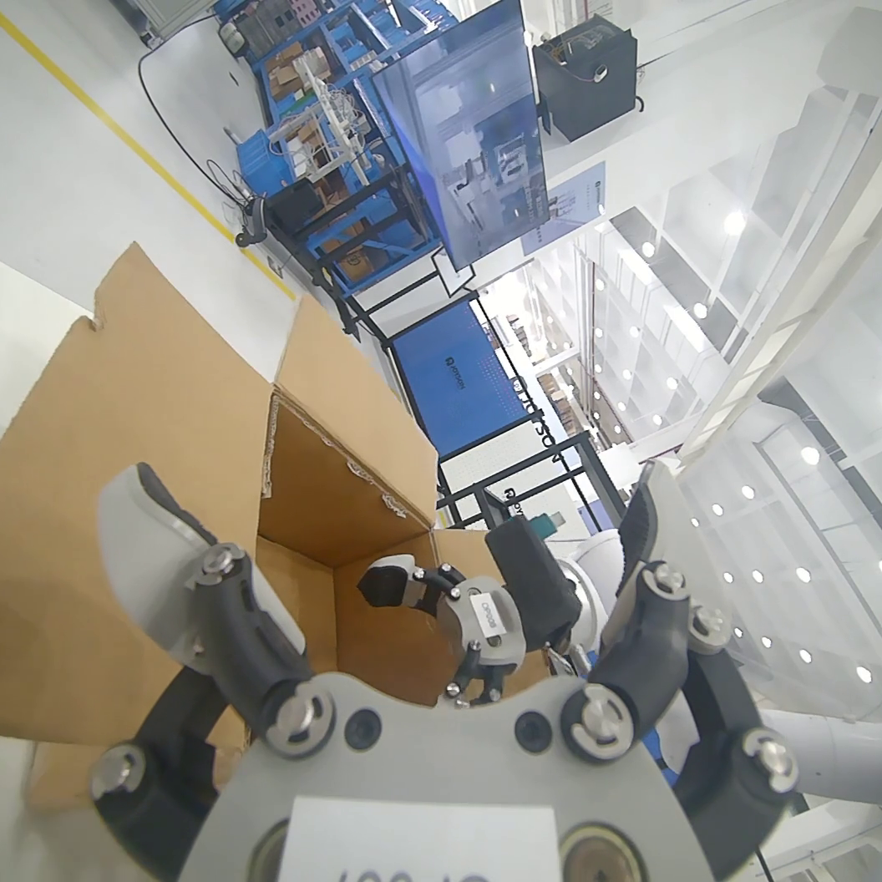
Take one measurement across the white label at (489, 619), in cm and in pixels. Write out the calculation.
Real size ~ 3.3 cm
Opposite edges: (480, 593), (496, 635)
Size in the image = sqrt((496 - 480)**2 + (635 - 593)**2) = 45 px
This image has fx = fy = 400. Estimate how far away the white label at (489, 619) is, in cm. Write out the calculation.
Distance = focal length * real size / size in the image = 400 * 3.3 / 45 = 29.3 cm
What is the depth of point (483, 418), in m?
3.480
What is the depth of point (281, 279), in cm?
244.8
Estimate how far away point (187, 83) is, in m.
2.360
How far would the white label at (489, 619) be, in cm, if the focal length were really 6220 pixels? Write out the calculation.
Distance = focal length * real size / size in the image = 6220 * 3.3 / 45 = 456.1 cm
